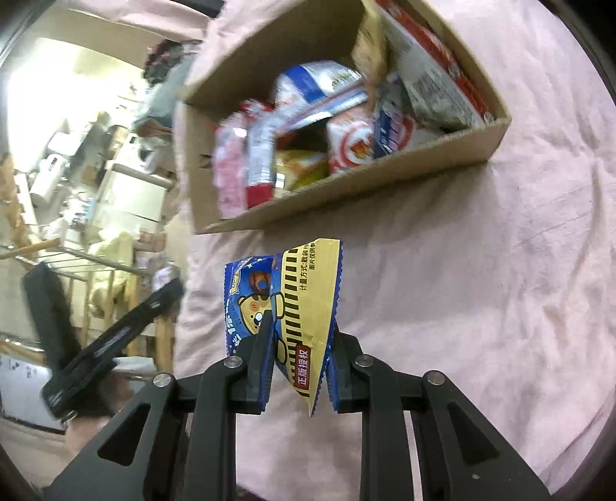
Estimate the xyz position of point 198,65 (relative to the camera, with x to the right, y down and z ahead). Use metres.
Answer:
(-0.287, -0.549, 0.471)

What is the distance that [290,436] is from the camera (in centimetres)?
18.1

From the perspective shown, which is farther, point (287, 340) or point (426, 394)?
point (287, 340)

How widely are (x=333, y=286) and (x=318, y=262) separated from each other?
0.038ft

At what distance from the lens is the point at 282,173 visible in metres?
0.210

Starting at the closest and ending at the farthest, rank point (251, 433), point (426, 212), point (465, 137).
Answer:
point (465, 137)
point (426, 212)
point (251, 433)

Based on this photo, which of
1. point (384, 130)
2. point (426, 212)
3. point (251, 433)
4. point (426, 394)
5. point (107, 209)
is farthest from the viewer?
point (107, 209)

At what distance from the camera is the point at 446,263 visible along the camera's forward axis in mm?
149

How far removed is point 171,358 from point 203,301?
126.9 centimetres

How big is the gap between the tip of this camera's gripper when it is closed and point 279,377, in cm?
12.3

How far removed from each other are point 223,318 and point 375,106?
11.90 inches

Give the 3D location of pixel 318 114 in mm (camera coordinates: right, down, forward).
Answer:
(17, -119, 173)

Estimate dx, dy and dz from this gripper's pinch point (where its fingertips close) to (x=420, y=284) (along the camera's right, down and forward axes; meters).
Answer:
(0.089, -0.016, 0.030)

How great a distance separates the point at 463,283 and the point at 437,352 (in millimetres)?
51

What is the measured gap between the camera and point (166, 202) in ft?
7.777

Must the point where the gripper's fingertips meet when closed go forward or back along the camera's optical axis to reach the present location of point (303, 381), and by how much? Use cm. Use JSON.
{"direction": "back", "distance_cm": 4.0}

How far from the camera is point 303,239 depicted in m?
0.242

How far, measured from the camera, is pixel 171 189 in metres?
2.385

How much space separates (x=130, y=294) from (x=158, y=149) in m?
1.253

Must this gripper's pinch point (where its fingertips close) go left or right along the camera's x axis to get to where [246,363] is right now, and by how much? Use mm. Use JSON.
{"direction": "left", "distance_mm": 20}

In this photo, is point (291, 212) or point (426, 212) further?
point (291, 212)

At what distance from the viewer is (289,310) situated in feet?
0.325

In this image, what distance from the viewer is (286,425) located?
0.189 metres

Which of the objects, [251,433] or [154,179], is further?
[154,179]

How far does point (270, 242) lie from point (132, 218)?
2.471 meters

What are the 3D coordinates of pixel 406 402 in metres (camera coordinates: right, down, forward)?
(0.036, 0.049, 0.063)

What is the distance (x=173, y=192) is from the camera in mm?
2313
